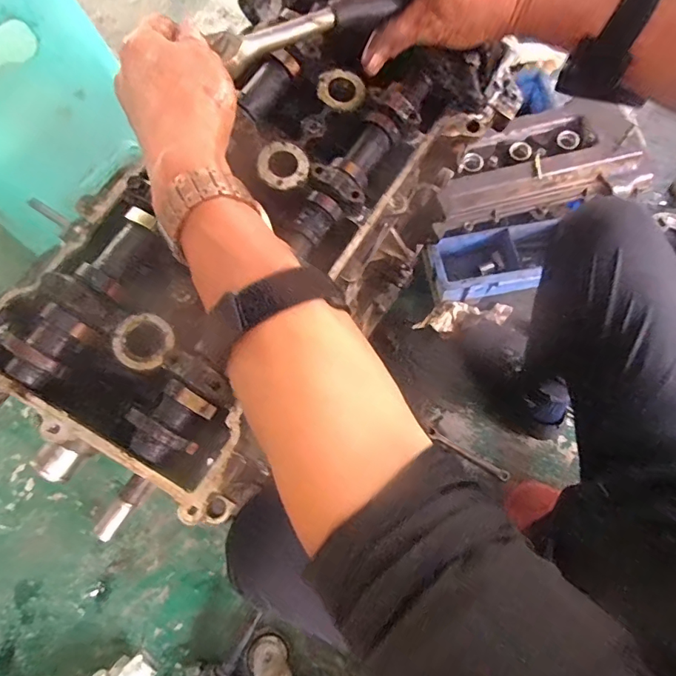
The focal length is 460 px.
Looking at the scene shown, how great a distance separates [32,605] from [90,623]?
0.107 m

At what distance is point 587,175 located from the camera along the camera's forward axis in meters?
0.784

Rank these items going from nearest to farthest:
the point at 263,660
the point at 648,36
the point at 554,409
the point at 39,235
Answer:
the point at 648,36 < the point at 263,660 < the point at 554,409 < the point at 39,235

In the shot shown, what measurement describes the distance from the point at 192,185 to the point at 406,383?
655mm

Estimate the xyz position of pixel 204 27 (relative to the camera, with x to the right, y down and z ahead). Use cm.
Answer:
(-31.8, -75.1, 119.8)

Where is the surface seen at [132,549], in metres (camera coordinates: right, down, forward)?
(-0.343, 0.360, 0.781)

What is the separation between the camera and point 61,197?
87.1 cm

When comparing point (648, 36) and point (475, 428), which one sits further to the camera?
point (475, 428)

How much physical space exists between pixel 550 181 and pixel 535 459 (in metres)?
0.481

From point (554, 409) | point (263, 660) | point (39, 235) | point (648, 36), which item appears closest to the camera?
point (648, 36)

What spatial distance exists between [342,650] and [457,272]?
73.4 cm

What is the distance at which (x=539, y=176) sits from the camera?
0.772 m

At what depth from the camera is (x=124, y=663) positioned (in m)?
0.698

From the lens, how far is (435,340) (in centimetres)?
86.0

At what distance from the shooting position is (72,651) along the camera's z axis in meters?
0.735

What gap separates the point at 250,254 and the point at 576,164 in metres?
0.744

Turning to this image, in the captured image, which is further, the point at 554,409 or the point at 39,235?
the point at 39,235

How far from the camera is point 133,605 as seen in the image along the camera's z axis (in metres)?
0.742

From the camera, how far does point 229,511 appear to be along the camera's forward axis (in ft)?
1.046

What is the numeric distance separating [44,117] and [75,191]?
0.422 ft

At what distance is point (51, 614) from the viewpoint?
760 mm

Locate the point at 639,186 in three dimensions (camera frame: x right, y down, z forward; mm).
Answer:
(542, -267, 803)

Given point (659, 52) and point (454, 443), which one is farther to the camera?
point (454, 443)
